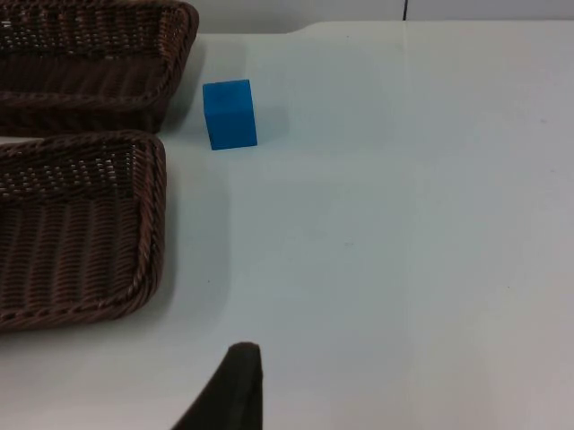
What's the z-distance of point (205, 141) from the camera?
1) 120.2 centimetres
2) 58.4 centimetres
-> 2)
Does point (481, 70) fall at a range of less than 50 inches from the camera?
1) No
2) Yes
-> 2)
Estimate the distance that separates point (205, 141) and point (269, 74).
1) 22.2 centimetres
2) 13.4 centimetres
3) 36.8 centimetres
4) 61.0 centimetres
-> 2)
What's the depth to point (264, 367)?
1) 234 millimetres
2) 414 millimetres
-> 2)
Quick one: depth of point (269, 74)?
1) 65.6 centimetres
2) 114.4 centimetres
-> 1)
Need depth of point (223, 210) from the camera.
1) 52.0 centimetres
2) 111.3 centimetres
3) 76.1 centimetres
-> 1)
